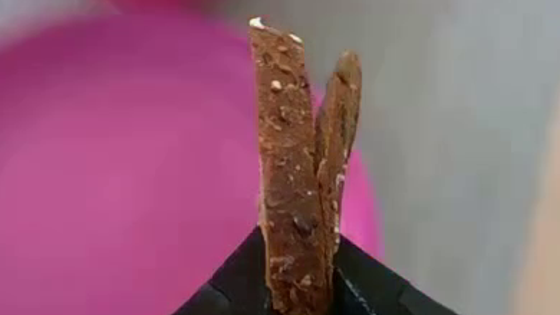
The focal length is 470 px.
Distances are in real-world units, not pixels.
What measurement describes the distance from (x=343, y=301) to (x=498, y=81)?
0.802ft

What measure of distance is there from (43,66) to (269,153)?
148mm

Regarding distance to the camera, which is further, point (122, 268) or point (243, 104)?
point (243, 104)

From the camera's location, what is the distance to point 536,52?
0.960 feet

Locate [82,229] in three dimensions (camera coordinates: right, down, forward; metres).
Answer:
(-0.082, 0.030, 0.188)

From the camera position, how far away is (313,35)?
25.3 centimetres

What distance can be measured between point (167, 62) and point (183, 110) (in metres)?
0.022

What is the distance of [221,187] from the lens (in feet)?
0.685

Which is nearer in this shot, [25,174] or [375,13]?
[25,174]

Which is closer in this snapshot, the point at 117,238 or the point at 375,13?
the point at 117,238

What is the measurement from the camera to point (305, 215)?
0.080 metres

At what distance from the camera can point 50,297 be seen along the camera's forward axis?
17.7cm

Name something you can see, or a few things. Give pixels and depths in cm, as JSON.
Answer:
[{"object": "pink plate", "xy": [48, 189], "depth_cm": 18.8}, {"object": "toast slice", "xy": [293, 189], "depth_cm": 8.1}]

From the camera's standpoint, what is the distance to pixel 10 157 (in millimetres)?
186

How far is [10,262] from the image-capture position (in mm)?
177

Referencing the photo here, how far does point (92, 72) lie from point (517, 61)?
24.1 centimetres

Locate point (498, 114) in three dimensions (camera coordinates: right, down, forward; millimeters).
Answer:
(123, -24, 271)

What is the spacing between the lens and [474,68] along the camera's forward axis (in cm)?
27.6
